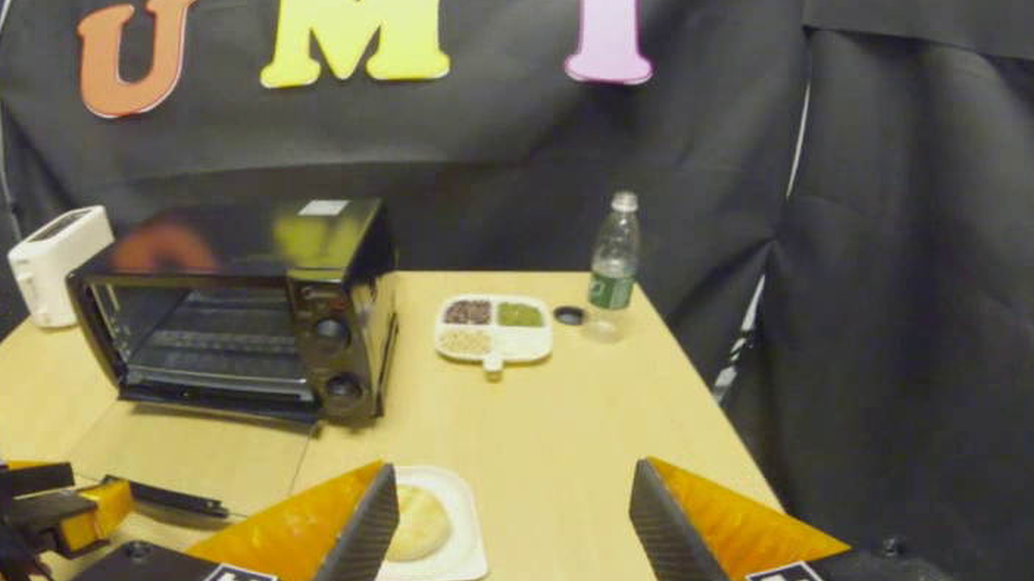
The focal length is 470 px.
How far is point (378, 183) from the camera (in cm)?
80.2
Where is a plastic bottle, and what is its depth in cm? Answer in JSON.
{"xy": [614, 253], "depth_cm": 56.4}
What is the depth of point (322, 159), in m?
0.770
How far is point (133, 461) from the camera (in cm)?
37.7
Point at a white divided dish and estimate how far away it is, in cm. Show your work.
Position in the image: (477, 341)
Opposite edges: (434, 332), (552, 338)
Span in the image = sqrt((552 - 434)**2 + (338 - 332)**2) = 118 px
Real span ~ 15.5 cm
Depth = focal length * real span / span in the image = 470 * 15.5 / 118 = 61.7 cm
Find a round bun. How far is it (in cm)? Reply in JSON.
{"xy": [424, 530], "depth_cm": 36.1}
